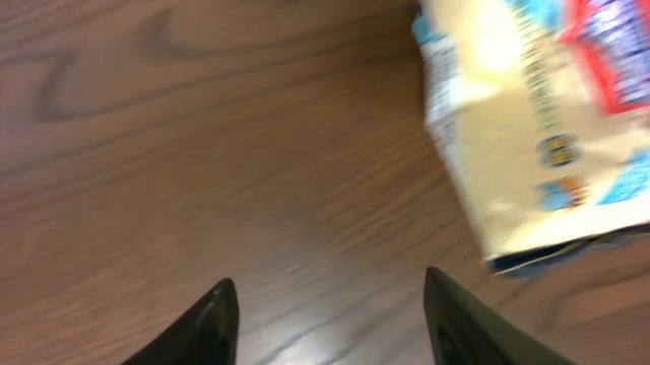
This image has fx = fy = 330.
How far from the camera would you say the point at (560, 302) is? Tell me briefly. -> Approximately 0.204m.
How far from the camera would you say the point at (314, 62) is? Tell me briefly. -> Approximately 0.214m.
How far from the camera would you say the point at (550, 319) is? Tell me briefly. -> Approximately 0.205m.
